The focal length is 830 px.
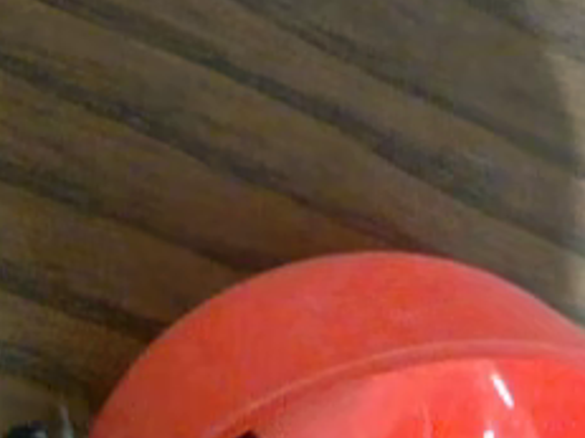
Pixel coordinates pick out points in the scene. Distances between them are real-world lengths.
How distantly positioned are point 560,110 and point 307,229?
3.6cm

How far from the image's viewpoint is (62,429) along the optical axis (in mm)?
97

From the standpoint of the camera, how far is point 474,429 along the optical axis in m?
0.112

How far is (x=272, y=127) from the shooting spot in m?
0.097

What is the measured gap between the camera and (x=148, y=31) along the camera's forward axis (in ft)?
0.292

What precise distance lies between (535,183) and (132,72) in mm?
54

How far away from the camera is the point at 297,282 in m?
0.097

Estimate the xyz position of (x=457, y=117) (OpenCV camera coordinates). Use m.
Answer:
(0.019, -0.012, 0.105)

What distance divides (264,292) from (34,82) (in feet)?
0.116

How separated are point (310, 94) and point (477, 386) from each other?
4.2cm

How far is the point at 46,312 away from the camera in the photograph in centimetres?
9.3

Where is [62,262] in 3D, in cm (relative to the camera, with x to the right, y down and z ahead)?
(-2.7, 0.5, 9.2)

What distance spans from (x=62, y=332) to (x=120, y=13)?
0.123 feet

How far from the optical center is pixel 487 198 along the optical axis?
0.110 meters

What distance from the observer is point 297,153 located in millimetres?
99

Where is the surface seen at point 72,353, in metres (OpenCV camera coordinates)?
(-0.026, 0.016, 0.095)

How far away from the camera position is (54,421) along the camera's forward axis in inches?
3.81
